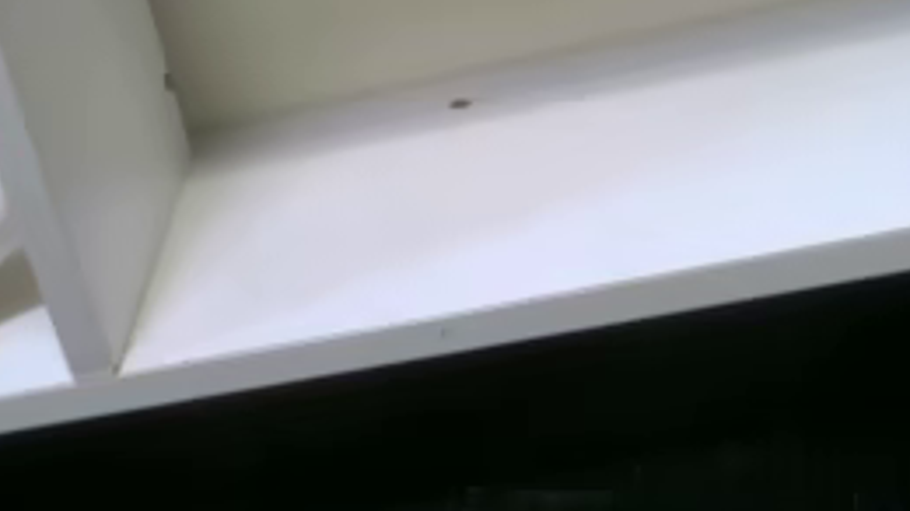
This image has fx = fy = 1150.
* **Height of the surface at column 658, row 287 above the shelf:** 0 millimetres
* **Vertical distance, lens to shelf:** 152 millimetres
